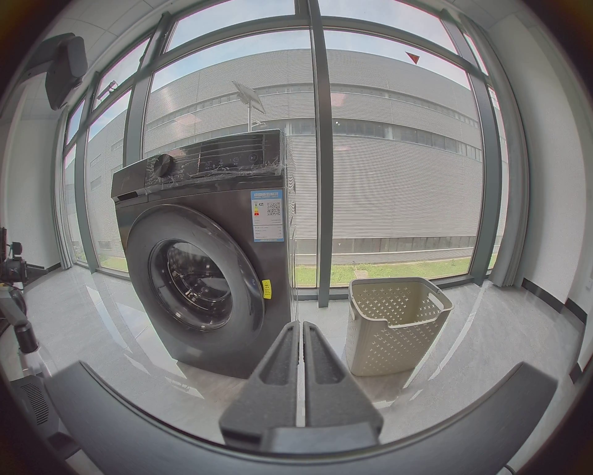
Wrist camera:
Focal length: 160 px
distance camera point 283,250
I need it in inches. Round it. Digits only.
14
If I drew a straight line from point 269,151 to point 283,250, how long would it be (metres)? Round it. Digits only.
0.21
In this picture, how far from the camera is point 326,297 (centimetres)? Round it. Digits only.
96
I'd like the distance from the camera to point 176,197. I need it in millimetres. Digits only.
323
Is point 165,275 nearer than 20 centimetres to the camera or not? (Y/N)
N
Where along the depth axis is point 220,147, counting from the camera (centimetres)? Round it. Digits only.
30
